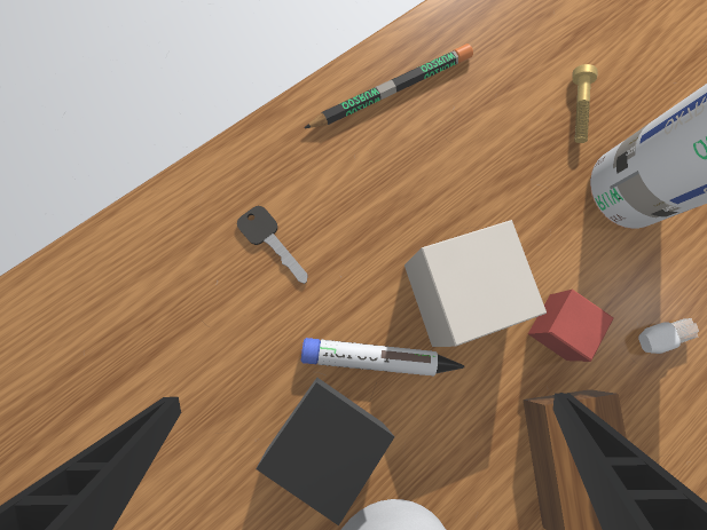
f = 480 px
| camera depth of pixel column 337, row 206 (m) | 0.276 |
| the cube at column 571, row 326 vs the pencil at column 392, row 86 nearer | cube |
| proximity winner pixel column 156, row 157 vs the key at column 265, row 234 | key at column 265, row 234 |
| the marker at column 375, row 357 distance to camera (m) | 0.249 |
